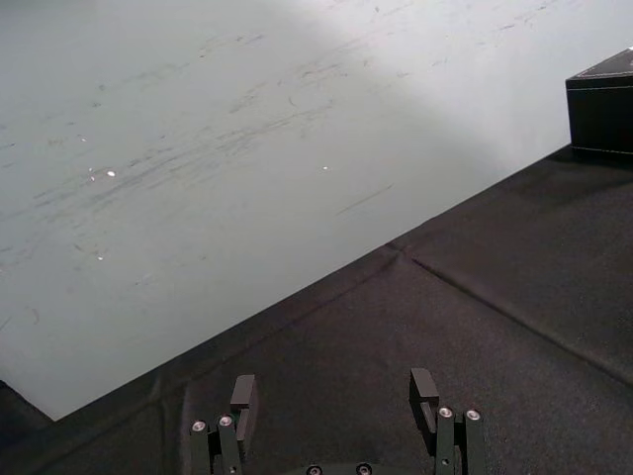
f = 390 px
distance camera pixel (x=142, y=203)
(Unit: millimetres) 593 millimetres
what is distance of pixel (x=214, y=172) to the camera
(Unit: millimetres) 604 millimetres
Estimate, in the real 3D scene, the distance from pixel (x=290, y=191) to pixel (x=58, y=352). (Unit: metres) 0.458 metres
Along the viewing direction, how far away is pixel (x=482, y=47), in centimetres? 65.8 centimetres
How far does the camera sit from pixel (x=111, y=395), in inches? 21.3 inches
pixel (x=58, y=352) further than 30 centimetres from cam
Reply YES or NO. YES
